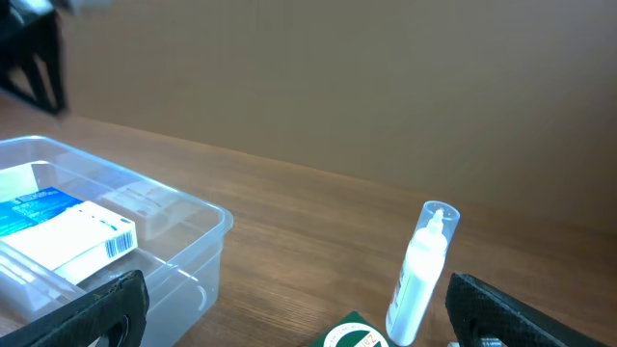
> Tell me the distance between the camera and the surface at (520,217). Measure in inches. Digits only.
22.3
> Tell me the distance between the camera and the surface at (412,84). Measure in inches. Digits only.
21.1
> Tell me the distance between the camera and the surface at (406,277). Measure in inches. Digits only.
10.7
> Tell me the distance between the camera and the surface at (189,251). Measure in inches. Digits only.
9.2
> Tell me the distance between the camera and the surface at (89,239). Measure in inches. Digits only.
12.2
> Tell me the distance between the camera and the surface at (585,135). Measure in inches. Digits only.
19.6
